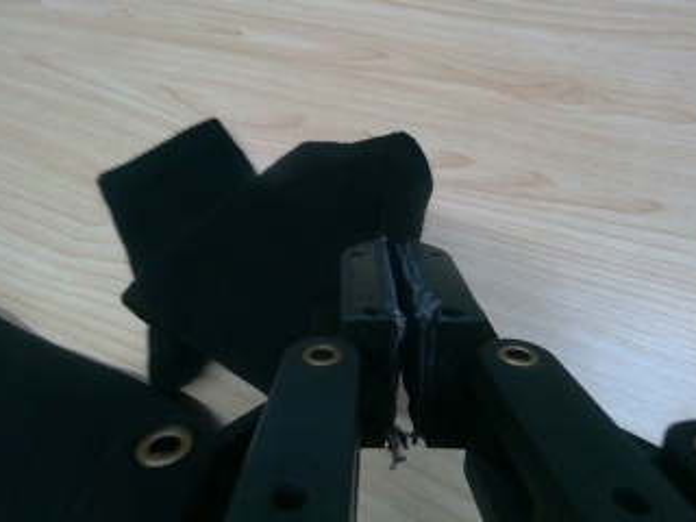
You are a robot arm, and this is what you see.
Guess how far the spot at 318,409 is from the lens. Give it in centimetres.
6.1 centimetres from the camera.
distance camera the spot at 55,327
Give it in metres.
Roughly 0.212 metres from the viewpoint.
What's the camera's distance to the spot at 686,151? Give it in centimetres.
Its depth is about 21.8 centimetres.
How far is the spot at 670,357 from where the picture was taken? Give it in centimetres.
Around 17.4 centimetres.
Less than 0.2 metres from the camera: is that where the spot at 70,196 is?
no
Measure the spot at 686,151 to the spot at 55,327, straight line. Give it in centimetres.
30.0 centimetres
